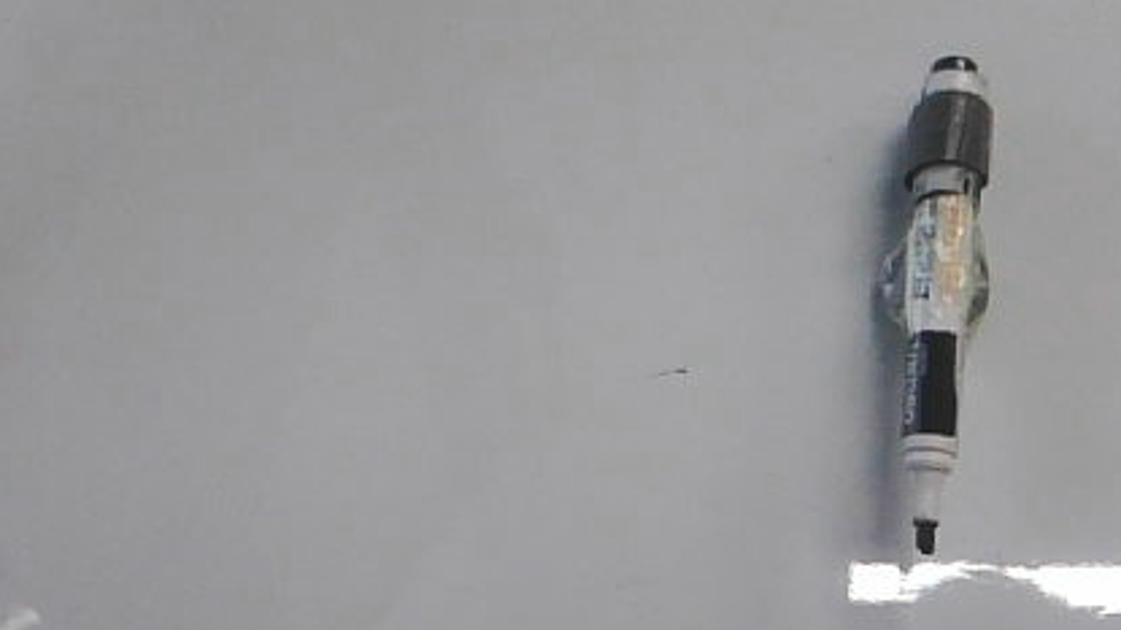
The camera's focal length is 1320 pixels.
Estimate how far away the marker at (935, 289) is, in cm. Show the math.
True span ≈ 13.6 cm
Opposite edges: (931, 553), (939, 61)
Span in the image = sqrt((939 - 931)^2 + (553 - 61)^2) = 492 px
Depth = focal length * true span / span in the image = 1320 * 13.6 / 492 = 36.5 cm
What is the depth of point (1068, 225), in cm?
38.3
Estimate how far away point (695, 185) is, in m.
0.392
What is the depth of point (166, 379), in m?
0.389
